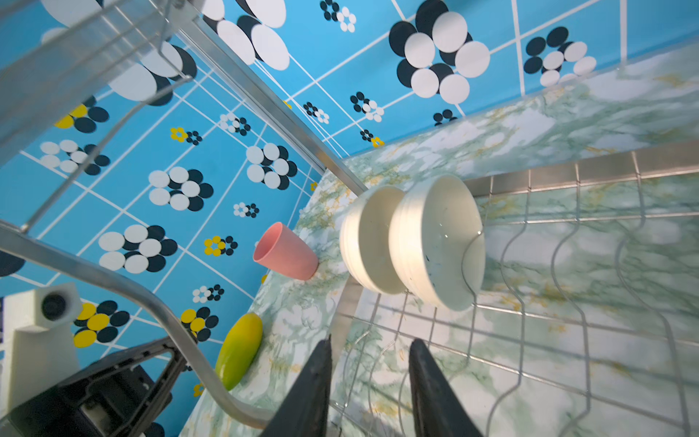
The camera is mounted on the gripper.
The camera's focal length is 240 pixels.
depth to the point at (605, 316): 0.20 meters
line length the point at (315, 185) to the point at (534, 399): 0.73 meters
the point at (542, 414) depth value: 0.19 meters
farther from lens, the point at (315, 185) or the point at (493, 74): The point at (315, 185)
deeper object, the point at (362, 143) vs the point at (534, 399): The point at (362, 143)
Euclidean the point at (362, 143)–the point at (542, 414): 0.60 meters
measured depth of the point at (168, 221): 0.56 meters
